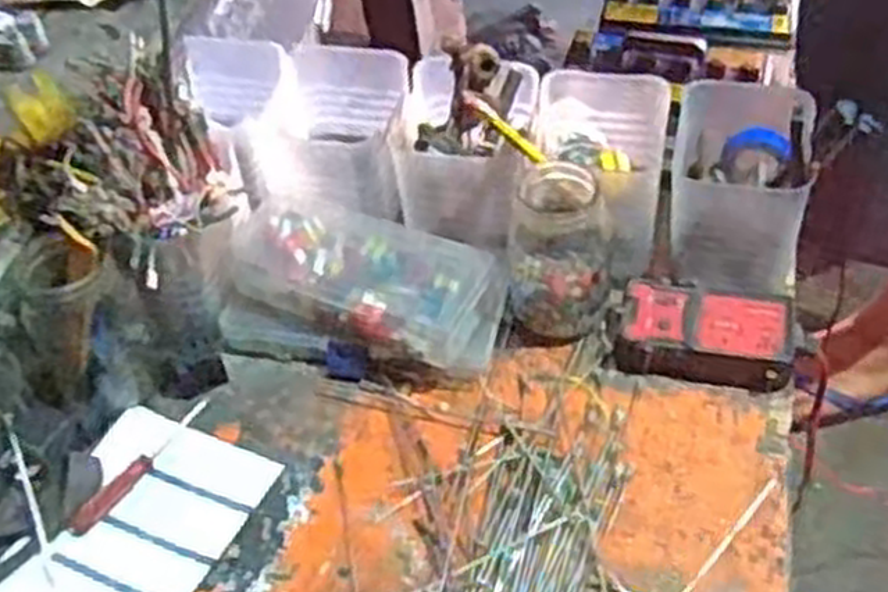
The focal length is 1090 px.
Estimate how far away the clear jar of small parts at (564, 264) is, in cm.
67.4
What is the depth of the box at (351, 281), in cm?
69.0
